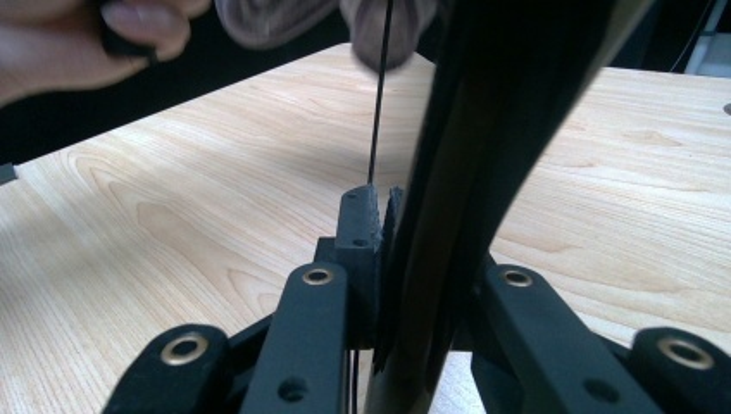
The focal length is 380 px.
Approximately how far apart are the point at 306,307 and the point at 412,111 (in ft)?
1.137

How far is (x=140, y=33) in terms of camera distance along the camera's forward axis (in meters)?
0.180

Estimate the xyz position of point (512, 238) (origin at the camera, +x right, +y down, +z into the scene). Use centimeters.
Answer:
(8.7, 1.9, 21.9)

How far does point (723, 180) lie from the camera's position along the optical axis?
243 mm

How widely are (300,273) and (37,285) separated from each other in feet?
0.807

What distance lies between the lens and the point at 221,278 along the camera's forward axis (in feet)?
0.713

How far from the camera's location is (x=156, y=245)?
24.9 centimetres

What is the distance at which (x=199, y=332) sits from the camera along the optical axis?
0.208ft

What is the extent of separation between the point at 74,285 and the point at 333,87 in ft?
1.135

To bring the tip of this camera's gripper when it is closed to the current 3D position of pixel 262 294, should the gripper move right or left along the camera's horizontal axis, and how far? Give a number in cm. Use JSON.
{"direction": "left", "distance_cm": 6.4}

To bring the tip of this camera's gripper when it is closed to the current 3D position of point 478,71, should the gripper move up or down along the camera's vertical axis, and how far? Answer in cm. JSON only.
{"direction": "up", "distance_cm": 2.2}

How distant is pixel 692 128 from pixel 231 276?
1.204 ft

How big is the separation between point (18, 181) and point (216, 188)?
8.38 inches

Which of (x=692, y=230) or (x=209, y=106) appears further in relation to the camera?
(x=209, y=106)

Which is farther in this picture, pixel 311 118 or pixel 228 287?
pixel 311 118

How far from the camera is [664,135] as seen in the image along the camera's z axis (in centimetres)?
29.5

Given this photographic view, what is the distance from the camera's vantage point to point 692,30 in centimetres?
135.3

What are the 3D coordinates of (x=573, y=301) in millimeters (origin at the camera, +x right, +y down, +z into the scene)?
(101, 45, 180)

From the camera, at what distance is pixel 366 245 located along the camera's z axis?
0.082 m

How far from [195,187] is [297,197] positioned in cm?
9.4

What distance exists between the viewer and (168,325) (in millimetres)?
194

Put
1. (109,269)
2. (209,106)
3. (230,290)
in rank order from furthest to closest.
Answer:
(209,106), (109,269), (230,290)

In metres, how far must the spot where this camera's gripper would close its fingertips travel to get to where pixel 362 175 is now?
0.185

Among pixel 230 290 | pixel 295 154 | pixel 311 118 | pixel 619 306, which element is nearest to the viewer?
pixel 619 306

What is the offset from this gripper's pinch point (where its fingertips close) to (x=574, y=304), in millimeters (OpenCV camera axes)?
(92, 40, 66)

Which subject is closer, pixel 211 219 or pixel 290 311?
pixel 290 311

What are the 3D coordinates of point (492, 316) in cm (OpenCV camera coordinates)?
(2.4, 2.0, 7.0)
